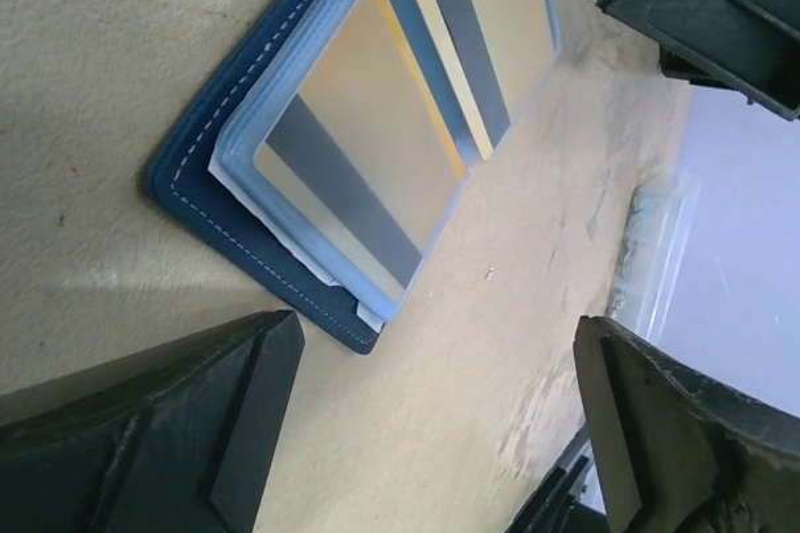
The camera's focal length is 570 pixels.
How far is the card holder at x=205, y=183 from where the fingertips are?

6.6 cm

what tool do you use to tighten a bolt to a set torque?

A torque wrench

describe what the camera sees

A dark stitched item with clear, blue-edged sleeves and striped inserts lies at the top of the view. Dark gripper fingers come in from the bottom corners, and another dark part shows at the top right. A pale lavender area fills the right side.

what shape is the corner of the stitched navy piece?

It's a rounded corner.

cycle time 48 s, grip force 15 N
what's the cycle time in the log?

48 s

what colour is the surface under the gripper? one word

Beige

